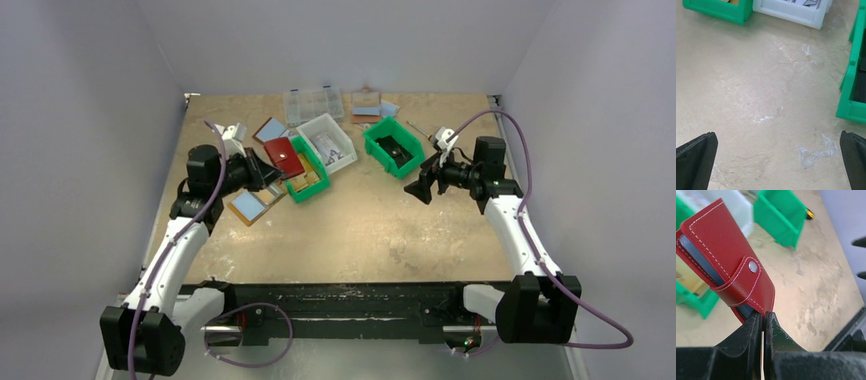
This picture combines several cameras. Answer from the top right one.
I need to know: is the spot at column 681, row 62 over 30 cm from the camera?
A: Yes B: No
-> A
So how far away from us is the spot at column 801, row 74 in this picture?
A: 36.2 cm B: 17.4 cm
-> A
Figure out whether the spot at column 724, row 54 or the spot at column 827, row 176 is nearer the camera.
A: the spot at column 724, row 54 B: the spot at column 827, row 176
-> B
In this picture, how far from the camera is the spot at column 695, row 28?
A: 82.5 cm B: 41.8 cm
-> B
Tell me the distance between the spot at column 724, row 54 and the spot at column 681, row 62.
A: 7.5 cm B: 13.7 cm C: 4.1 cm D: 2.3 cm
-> A
